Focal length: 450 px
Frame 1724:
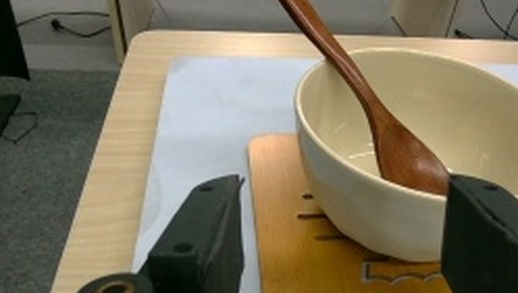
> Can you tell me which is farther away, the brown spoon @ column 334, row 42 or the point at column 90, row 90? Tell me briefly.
It would be the point at column 90, row 90.
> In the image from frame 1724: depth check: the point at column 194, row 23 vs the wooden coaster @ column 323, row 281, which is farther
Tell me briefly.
The more distant is the point at column 194, row 23.
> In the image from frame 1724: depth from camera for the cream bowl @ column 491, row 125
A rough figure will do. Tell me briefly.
That's 9 inches.
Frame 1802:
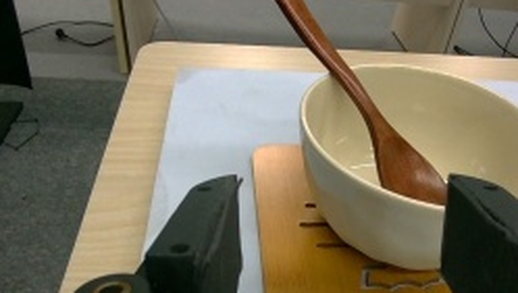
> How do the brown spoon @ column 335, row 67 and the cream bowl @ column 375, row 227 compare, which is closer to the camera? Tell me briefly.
The cream bowl, it seems.
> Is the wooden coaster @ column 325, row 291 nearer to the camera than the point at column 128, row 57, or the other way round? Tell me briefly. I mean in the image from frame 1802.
The wooden coaster @ column 325, row 291 is nearer the lens.
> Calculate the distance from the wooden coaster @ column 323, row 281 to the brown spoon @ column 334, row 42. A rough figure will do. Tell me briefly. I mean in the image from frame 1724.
I'd say 5 inches.
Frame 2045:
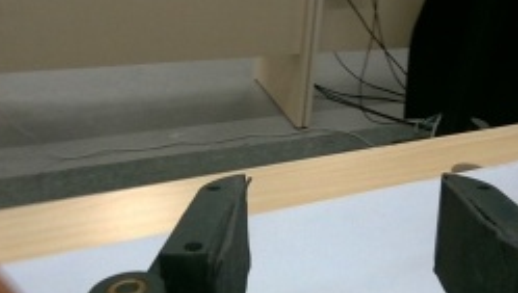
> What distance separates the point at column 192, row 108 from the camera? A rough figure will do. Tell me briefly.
Its depth is about 81 inches.
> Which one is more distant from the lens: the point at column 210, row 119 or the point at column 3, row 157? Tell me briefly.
That would be the point at column 210, row 119.
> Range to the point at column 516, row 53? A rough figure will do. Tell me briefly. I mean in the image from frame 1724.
Looks like 18 inches.
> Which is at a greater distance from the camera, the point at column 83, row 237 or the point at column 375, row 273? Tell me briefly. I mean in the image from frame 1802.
The point at column 83, row 237 is further away.
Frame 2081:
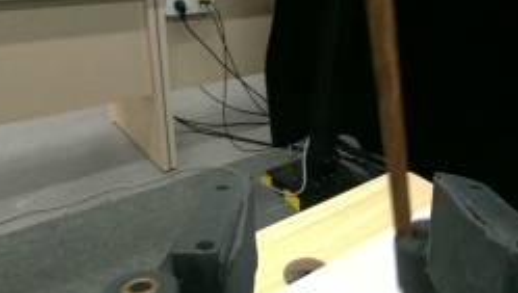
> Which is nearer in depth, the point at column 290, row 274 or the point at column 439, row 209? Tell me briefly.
Closer: the point at column 439, row 209
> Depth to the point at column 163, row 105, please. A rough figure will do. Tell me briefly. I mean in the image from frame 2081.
It's about 67 inches away.
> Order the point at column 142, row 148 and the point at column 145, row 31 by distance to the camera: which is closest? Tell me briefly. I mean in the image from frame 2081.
The point at column 145, row 31 sits closer.
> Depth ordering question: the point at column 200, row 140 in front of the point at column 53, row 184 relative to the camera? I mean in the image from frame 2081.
No.
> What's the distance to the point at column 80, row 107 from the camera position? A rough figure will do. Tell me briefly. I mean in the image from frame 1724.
Around 59 inches.
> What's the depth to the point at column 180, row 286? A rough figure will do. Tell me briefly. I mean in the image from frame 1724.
Close to 3 inches.
